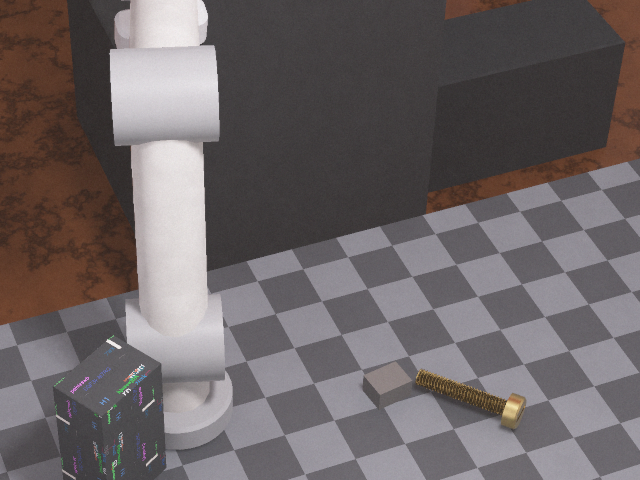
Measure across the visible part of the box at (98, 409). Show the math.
True span ≈ 11.1 cm
Opposite edges: (56, 411), (162, 406)
Span in pixels = √((162 − 56)² + (411 − 406)²) = 106 px
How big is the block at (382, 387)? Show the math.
True span ≈ 5.1 cm
Opposite edges: (366, 394), (408, 376)
Span in pixels = √((408 − 366)² + (394 − 376)²) = 46 px
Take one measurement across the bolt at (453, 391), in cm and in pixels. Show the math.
True span ≈ 12.5 cm
Opposite edges: (416, 379), (522, 414)
Span in pixels = √((522 − 416)² + (414 − 379)²) = 112 px
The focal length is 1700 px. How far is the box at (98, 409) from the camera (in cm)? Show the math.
Distance = focal length × true span ÷ span in pixels = 1700 × 11.1 ÷ 106 = 178.0 cm
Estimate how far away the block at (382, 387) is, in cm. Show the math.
Distance = focal length × true span ÷ span in pixels = 1700 × 5.1 ÷ 46 = 188.5 cm
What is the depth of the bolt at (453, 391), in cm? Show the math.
Distance = focal length × true span ÷ span in pixels = 1700 × 12.5 ÷ 112 = 189.7 cm
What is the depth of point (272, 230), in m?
2.86
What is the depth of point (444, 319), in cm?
200.6
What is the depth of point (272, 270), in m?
2.06
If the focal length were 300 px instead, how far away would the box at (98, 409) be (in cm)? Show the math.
Distance = focal length × true span ÷ span in pixels = 300 × 11.1 ÷ 106 = 31.4 cm
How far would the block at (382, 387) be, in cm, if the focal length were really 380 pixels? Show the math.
Distance = focal length × true span ÷ span in pixels = 380 × 5.1 ÷ 46 = 42.1 cm
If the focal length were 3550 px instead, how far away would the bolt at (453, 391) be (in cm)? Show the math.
Distance = focal length × true span ÷ span in pixels = 3550 × 12.5 ÷ 112 = 396.2 cm
